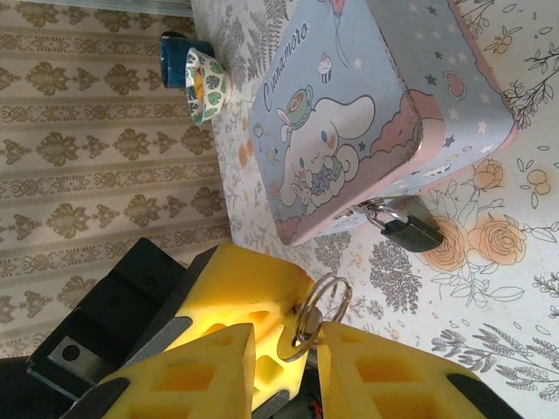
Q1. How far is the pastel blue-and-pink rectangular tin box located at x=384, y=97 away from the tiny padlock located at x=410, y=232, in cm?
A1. It comes to 10.1 cm.

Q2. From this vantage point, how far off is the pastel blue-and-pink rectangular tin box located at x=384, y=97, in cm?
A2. The pastel blue-and-pink rectangular tin box located at x=384, y=97 sits about 16.0 cm away.

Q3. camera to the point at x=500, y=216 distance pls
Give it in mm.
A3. That's 193 mm.

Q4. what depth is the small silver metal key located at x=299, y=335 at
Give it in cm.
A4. 10.4 cm.

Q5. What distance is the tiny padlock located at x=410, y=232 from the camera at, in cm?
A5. It's 22.4 cm away.

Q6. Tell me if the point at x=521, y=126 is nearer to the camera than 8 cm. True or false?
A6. False

